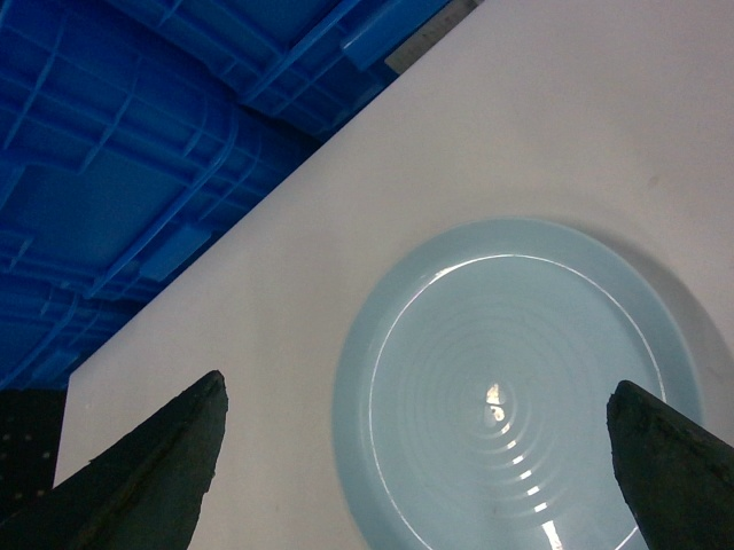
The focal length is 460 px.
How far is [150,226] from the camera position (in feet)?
1.453

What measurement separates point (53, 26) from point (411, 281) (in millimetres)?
280

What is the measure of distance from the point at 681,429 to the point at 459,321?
175mm

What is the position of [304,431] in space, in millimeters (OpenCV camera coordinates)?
(-48, 100, 316)

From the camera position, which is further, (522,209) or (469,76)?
(469,76)

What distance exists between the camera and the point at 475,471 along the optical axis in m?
0.229

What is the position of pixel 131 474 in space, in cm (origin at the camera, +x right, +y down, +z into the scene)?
(-3.6, 2.8, 6.8)

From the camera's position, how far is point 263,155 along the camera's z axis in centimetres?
41.0

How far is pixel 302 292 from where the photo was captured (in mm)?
360

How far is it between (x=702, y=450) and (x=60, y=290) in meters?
0.618

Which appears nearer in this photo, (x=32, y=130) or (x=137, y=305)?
(x=32, y=130)

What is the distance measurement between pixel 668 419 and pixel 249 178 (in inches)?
15.48

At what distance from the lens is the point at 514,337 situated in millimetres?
233

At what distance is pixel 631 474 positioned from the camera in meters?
0.091

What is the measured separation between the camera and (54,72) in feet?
0.984

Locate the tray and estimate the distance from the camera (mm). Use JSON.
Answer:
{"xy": [516, 391], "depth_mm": 225}

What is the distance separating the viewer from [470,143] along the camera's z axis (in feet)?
0.944
